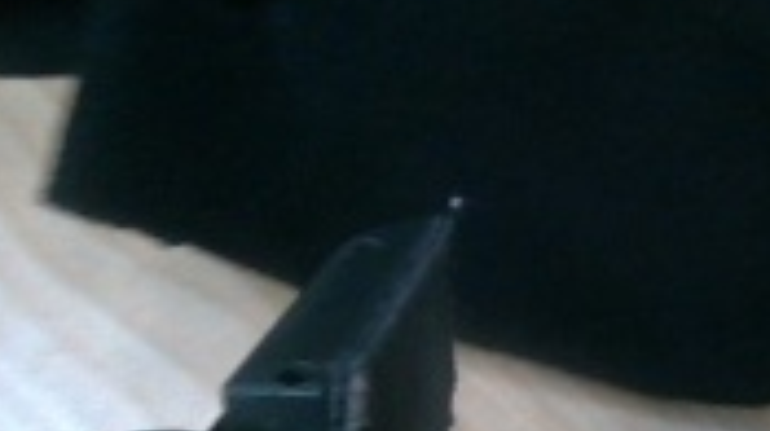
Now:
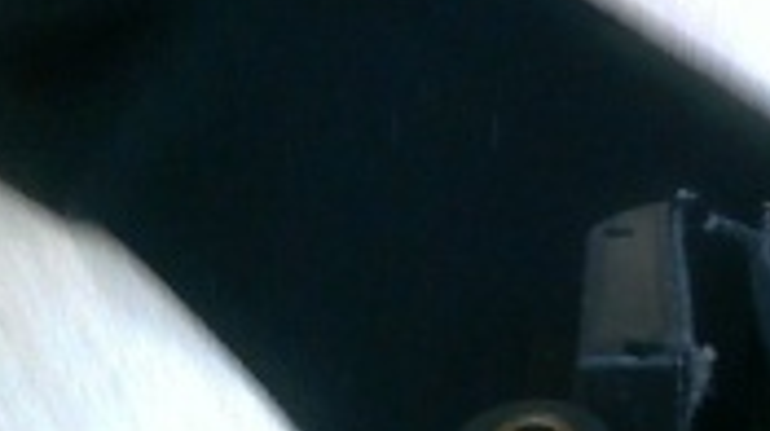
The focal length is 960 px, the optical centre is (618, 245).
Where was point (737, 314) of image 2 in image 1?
moved
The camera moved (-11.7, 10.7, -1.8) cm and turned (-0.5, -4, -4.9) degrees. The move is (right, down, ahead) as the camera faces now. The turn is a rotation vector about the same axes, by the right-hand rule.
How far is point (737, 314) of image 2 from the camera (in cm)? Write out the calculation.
Same point in image 1: it moved, so can't triangulate
Estimated depth ~ 11.1 cm
